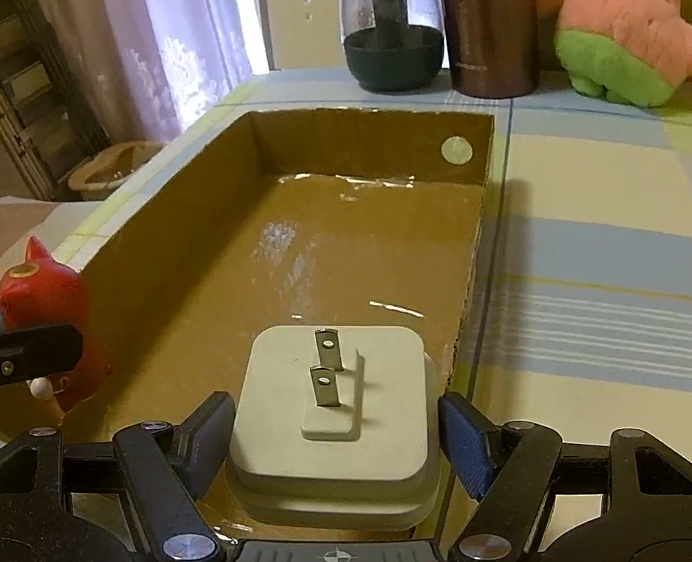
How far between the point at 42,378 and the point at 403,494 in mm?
130

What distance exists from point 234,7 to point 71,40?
2.767 feet

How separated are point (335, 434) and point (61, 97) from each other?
2.33m

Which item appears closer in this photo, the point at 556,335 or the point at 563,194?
the point at 556,335

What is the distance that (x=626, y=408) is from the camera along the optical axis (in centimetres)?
22.0

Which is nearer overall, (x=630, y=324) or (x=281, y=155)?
(x=630, y=324)

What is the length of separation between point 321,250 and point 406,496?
0.845 feet

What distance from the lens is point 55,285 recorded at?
17.0 cm

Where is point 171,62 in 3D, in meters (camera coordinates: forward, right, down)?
(1.651, -0.636, -0.801)

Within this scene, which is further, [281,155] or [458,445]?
[281,155]

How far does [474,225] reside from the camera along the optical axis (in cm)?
35.3

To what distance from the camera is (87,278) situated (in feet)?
0.88

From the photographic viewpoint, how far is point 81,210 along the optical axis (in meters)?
1.07

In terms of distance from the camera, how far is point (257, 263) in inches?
13.95

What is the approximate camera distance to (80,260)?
0.40 m

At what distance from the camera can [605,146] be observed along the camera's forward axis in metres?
0.42

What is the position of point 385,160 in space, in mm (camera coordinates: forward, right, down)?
(406, 33, -99)

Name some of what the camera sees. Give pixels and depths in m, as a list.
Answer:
- open cardboard box (176, 219): 0.341 m
- white plug adapter (331, 415): 0.119 m
